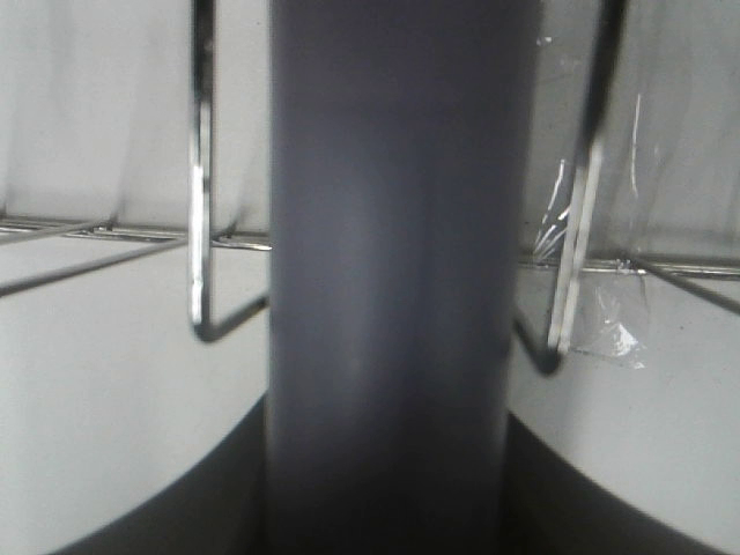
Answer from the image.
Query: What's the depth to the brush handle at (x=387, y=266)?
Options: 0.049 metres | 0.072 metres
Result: 0.072 metres
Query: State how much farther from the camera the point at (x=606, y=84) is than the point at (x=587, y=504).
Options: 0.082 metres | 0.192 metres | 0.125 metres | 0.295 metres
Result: 0.082 metres
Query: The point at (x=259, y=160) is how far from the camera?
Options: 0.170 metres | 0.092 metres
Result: 0.170 metres
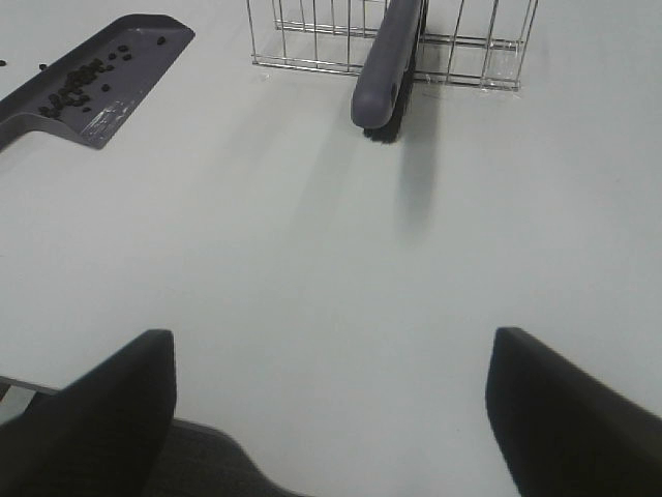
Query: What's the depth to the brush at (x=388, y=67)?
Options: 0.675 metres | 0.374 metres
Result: 0.374 metres
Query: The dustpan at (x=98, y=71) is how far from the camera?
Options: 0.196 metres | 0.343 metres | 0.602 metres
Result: 0.602 metres
